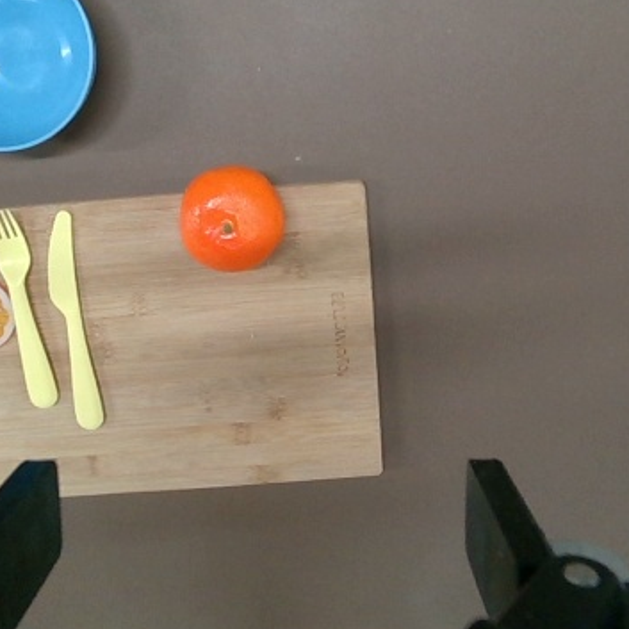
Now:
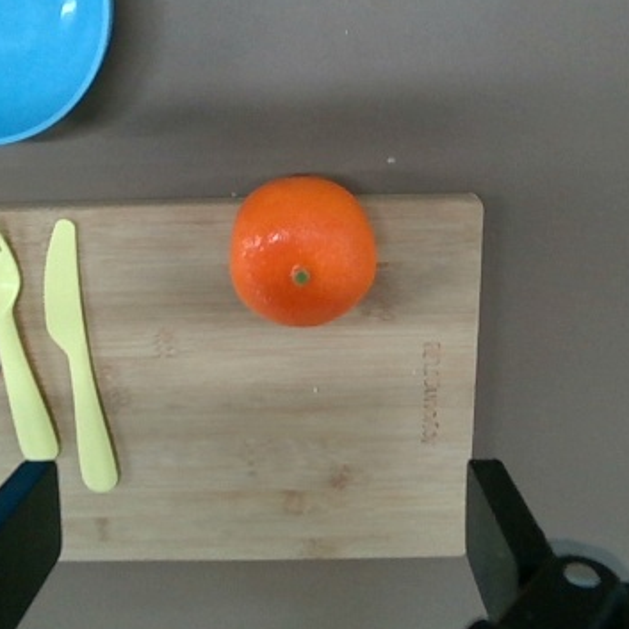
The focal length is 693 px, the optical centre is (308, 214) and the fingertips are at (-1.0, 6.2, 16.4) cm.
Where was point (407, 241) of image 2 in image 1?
[311, 215]
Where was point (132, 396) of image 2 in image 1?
[114, 348]
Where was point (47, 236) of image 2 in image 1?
[50, 224]
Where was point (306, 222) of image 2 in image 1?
[230, 191]
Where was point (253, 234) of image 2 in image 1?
[194, 203]
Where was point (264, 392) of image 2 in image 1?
[214, 340]
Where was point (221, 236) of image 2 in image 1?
[176, 217]
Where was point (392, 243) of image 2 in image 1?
[301, 216]
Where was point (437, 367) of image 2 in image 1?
[343, 313]
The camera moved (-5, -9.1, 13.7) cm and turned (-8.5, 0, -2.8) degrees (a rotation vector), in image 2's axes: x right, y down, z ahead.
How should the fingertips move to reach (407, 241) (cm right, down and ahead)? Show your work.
Same point in image 1: (311, 215)
Lens distortion: small
Without the rotation = (311, 215) rotated by (8.5, 0, 2.8) degrees = (314, 112)
Shift in y = 112 - 241 = -129 px
Pixels from centre = 112 - 214 = -102 px
Depth = (focal length · move down - pixels from centre · move ahead) / shift = (693 · (-9.1) - (-102) · 13.7) / (-129) = (-6306.3 - (-1397.4)) / (-129) = -4908.9 / (-129) = 38.1 cm
Right of the camera = (x - centre x) · depth / focal length = (407 - 308) · 38.1 / 693 = 5.4 cm
Down from the camera = (y - centre y) · depth / focal length = (241 - 214) · 38.1 / 693 = 1.5 cm
From the fingertips = (right, down, depth) - fingertips = (5.4, 1.5, 38.1) - (-1.0, 6.2, 16.4) = (6.4, -4.7, 21.7) cm
Would the fingertips close on that exact spot? no
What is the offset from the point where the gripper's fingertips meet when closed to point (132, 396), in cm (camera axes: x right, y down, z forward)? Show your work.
Same point in image 1: (114, 348)
Lens distortion: small
Without the rotation = (114, 348) rotated by (8.5, 0, 2.8) degrees = (113, 234)
Shift in y = 234 - 396 = -162 px
Pixels from centre = 234 - 214 = 20 px
Depth = (focal length · move down - pixels from centre · move ahead) / shift = (693 · (-9.1) - 20 · 13.7) / (-162) = (-6306.3 - 274) / (-162) = -6580.3 / (-162) = 40.6 cm
Right of the camera = (x - centre x) · depth / focal length = (132 - 308) · 40.6 / 693 = -10.3 cm
Down from the camera = (y - centre y) · depth / focal length = (396 - 214) · 40.6 / 693 = 10.7 cm
From the fingertips = (right, down, depth) - fingertips = (-10.3, 10.7, 40.6) - (-1.0, 6.2, 16.4) = (-9.3, 4.5, 24.2) cm
Would the fingertips close on that exact spot? no
